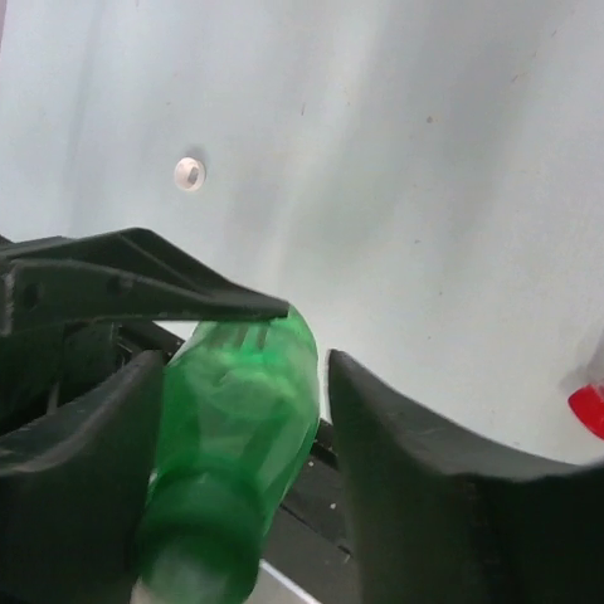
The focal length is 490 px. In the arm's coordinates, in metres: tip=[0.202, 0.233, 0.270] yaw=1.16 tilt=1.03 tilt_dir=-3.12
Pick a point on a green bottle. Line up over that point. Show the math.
Green bottle: pixel (240, 383)
Where the gripper would land: (258, 358)
Gap right in the image: about 0.001 m
Gap up in the image: about -0.006 m
Image right, in the arm's axes = (cos(yaw), sin(yaw)) = (cos(1.16), sin(1.16)) = (0.399, 0.917)
Image up, in the arm's axes = (-sin(yaw), cos(yaw)) = (-0.917, 0.399)
Move = gap right * image right + gap up * image up = 0.001 * (0.399, 0.917) + (-0.006) * (-0.917, 0.399) = (0.006, -0.001) m
Target = tip + move = (0.202, 0.233) + (0.006, -0.001) = (0.208, 0.232) m
Length of the move = sqrt(0.006^2 + (-0.001)^2) = 0.006 m
Lined up already (within 0.02 m)? 0.006 < 0.02, so yes
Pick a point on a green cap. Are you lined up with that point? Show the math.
Green cap: pixel (199, 535)
Where the gripper would land: (258, 358)
Gap right in the image: about 0.019 m, after correcting for the viewing angle (in raw pixels, the point is left of the landing spot)
Gap up in the image: about -0.032 m
Image right, in the arm's axes = (cos(yaw), sin(yaw)) = (cos(1.16), sin(1.16)) = (0.399, 0.917)
Image up, in the arm's axes = (-sin(yaw), cos(yaw)) = (-0.917, 0.399)
Move = gap right * image right + gap up * image up = 0.019 * (0.399, 0.917) + (-0.032) * (-0.917, 0.399) = (0.037, 0.005) m
Target = tip + move = (0.202, 0.233) + (0.037, 0.005) = (0.239, 0.238) m
Length of the move = sqrt(0.037^2 + 0.005^2) = 0.037 m
Lined up (within 0.02 m)? 0.037 >= 0.02, so no
